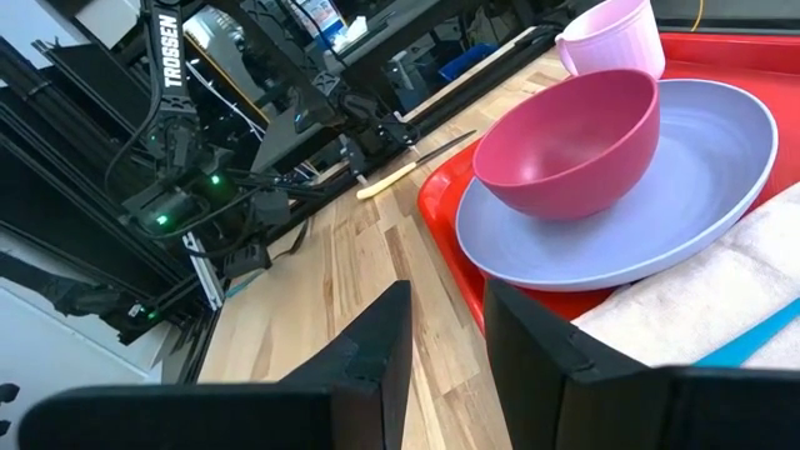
Suppose the picture is rotated 270 degrees clockwise. Is the teal handle at x=729, y=356 then in the bottom or top half?
1. top
2. bottom
1.
Want the napkin at x=690, y=308 farther from the image centre? Push it from which side, left or right?
1. left
2. right
1.
